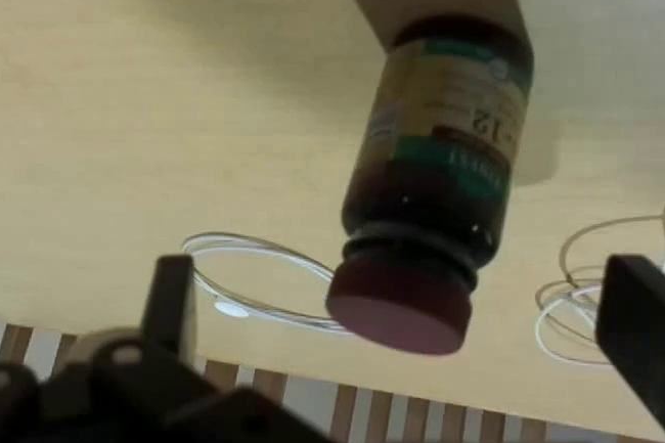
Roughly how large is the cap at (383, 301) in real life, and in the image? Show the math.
Physical span: about 3.9 cm
Edge pixels: (329, 288), (467, 322)
Apparent span = sqrt((467 - 329)^2 + (322 - 288)^2) = 142 px
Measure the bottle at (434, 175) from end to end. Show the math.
Physical span: about 10.5 cm
Edge pixels: (387, 345), (478, 19)
Apparent span = sqrt((478 - 387)^2 + (345 - 19)^2) = 338 px
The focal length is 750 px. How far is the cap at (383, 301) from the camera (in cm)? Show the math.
Depth = focal length * physical span / apparent span = 750 * 3.9 / 142 = 20.6 cm
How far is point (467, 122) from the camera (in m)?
0.214
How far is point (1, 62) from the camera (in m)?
0.349
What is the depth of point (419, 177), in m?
0.208
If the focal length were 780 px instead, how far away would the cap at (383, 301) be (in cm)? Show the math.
Depth = focal length * physical span / apparent span = 780 * 3.9 / 142 = 21.4 cm
